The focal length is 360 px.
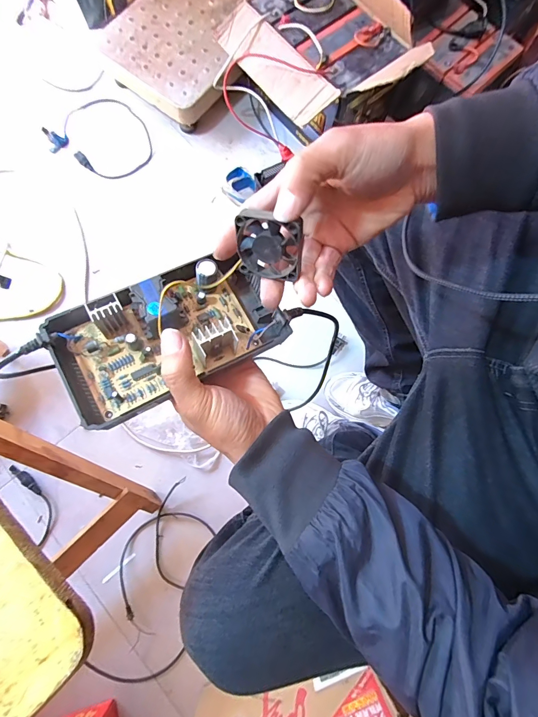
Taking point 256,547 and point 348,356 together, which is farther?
point 348,356

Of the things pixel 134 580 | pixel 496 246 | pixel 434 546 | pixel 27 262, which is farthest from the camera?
pixel 27 262

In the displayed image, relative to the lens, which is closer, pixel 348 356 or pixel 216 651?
pixel 216 651

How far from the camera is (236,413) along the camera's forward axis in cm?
28.2

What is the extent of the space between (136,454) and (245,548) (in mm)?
518

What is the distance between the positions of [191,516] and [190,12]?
1.17m

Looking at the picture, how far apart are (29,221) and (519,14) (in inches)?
52.56

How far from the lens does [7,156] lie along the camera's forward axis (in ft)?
3.03

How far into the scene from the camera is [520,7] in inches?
35.64

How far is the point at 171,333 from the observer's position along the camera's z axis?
26.8cm

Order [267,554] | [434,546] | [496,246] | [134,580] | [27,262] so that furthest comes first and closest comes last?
1. [27,262]
2. [134,580]
3. [496,246]
4. [267,554]
5. [434,546]

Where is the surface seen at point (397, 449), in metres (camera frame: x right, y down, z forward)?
(0.127, 0.091, 0.359)

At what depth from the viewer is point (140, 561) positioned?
73.0 centimetres

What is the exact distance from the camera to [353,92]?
0.70 metres

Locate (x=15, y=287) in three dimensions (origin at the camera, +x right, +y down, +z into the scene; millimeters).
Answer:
(-574, -161, 815)

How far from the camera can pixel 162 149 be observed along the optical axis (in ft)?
2.98

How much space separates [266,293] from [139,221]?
74.1 cm

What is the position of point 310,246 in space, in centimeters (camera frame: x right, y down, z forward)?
(3.4, -9.3, 30.0)

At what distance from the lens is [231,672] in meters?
0.28

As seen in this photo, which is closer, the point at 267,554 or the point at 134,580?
the point at 267,554

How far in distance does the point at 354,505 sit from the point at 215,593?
0.14 meters

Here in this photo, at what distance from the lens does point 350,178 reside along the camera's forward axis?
245 mm

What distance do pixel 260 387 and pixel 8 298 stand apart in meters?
0.77
